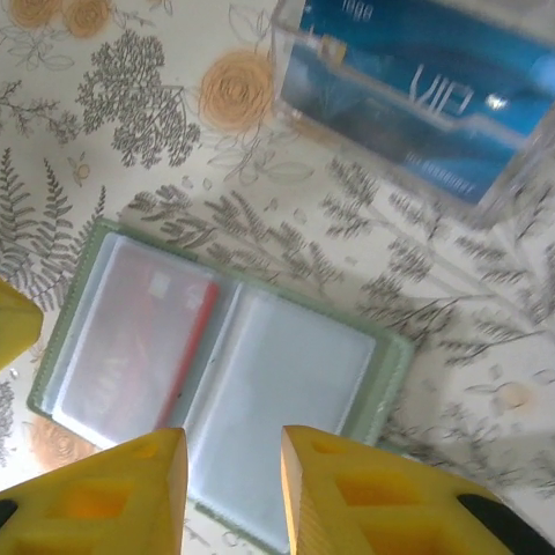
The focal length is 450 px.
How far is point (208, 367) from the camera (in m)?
0.198
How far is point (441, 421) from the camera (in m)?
0.174
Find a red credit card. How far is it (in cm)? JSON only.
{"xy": [154, 303], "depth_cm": 20.8}
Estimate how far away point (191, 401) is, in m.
0.199
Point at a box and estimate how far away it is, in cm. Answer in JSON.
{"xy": [448, 97], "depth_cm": 15.3}
